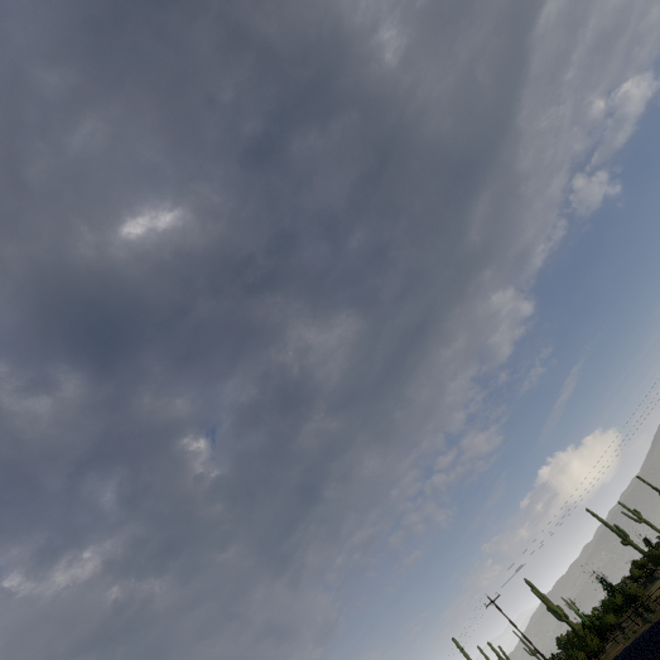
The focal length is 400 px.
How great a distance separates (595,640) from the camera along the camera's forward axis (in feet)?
102

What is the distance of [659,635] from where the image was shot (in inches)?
836

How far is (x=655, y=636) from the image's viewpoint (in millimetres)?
21757

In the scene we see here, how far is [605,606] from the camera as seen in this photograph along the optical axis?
145ft

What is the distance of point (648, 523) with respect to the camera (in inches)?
2754
